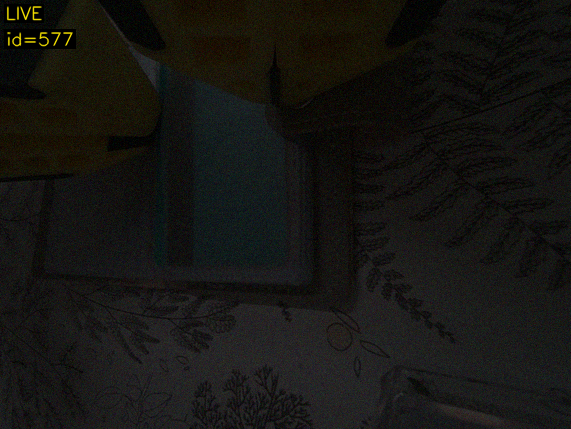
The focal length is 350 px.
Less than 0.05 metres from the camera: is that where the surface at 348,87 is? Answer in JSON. {"value": false}
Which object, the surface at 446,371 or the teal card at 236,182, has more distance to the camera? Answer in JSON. {"value": "teal card at 236,182"}
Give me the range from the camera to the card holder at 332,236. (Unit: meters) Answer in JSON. {"value_m": 0.091}
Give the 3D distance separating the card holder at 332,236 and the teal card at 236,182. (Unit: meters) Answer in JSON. {"value_m": 0.033}
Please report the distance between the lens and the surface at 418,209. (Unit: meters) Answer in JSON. {"value_m": 0.084}
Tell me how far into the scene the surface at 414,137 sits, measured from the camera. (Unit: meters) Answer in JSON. {"value_m": 0.086}
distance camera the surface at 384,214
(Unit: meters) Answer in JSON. {"value_m": 0.089}
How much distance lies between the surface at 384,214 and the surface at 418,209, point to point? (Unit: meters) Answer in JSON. {"value_m": 0.009}
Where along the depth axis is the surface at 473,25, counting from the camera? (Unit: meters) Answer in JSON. {"value_m": 0.081}
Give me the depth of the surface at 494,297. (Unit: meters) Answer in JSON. {"value_m": 0.074}
